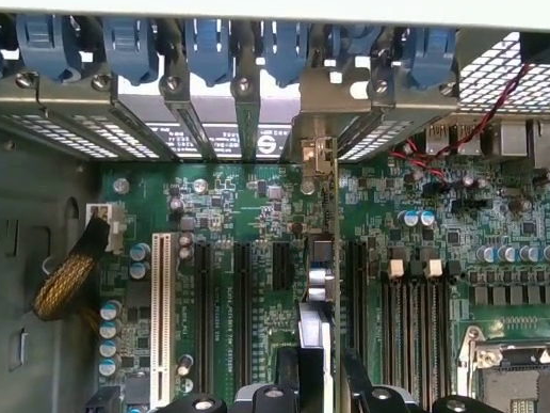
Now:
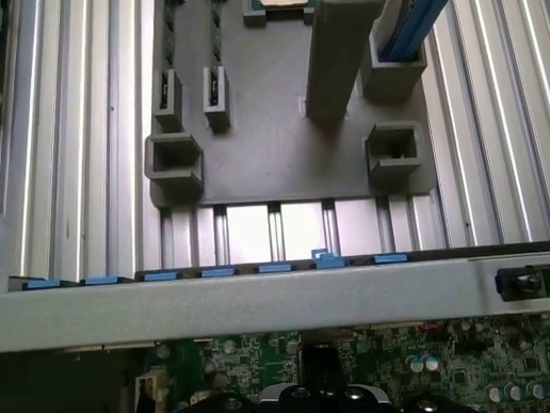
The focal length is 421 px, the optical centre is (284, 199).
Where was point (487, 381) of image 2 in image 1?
[481, 243]
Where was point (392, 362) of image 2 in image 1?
[383, 216]
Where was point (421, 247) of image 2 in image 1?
hidden
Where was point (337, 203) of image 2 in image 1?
hidden
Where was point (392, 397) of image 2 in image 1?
[379, 252]
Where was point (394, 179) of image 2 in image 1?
hidden
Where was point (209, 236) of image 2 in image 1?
hidden
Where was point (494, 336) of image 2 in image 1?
[494, 198]
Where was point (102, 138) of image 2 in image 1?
out of view
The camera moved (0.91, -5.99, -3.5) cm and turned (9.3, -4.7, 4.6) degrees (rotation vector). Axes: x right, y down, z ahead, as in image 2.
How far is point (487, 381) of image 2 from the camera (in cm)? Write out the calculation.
Match in image 1: (481, 243)
Lens distortion: small
Corrected for the turn = (481, 243) rotated by (-9.3, 4.7, -4.6) degrees = (537, 299)
Parallax in y = 299 − 381 = -82 px
Pixels from centre = 299 − 199 = 100 px
Depth = (focal length × move down − pixels from centre × move ahead) / parallax = (421 × (-5.99) − 100 × (-3.5)) / (-82) = (-2521.79 − (-350)) / (-82) = -2171.79 / (-82) = 26.5 cm
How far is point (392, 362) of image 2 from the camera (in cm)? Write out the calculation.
Match in image 1: (383, 216)
Lens distortion: small
Corrected for the turn = (383, 216) rotated by (-9.3, 4.7, -4.6) degrees = (426, 277)
Parallax in y = 277 − 362 = -85 px
Pixels from centre = 277 − 199 = 78 px
Depth = (focal length × move down − pixels from centre × move ahead) / parallax = (421 × (-5.99) − 78 × (-3.5)) / (-85) = (-2521.79 − (-273)) / (-85) = -2248.79 / (-85) = 26.5 cm
